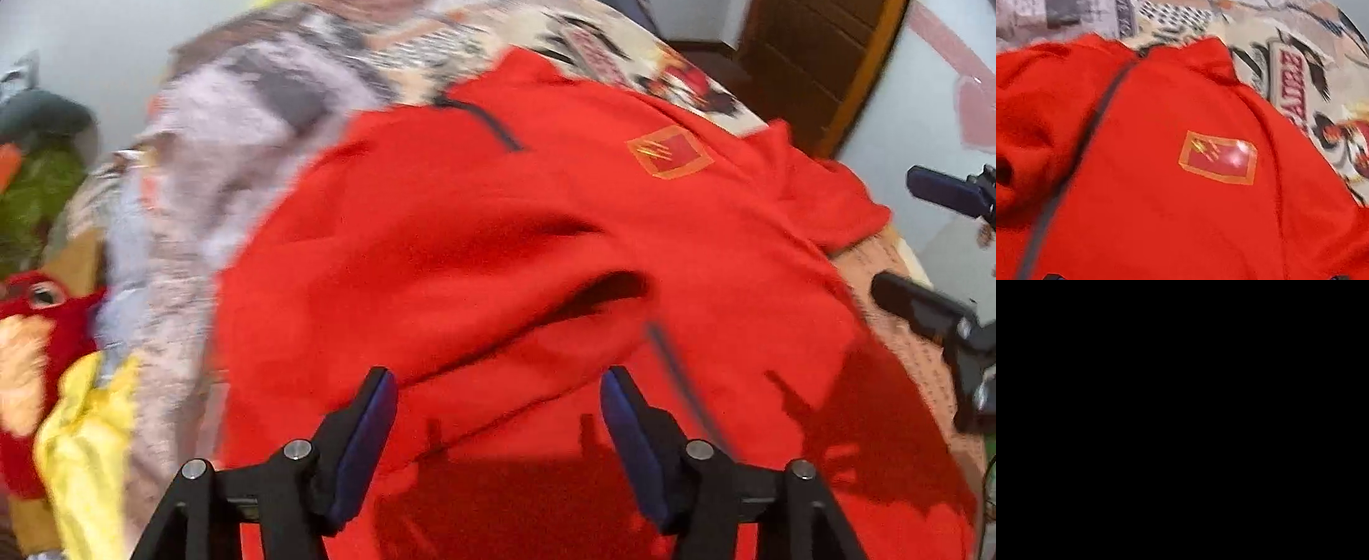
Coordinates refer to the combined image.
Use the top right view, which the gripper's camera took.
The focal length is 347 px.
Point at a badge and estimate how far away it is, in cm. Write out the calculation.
Position in the image: (1219, 157)
Edge pixels: (1181, 152), (1255, 165)
Span in pixels = √((1255 − 1181)² + (165 − 152)²) = 75 px
Real span ≈ 6.4 cm
Depth = focal length × real span / span in pixels = 347 × 6.4 / 75 = 29.6 cm
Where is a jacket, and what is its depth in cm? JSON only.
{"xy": [1182, 256], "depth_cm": 23.1}
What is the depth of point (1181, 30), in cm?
46.7
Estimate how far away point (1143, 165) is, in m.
0.27
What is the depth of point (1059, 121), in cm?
26.9
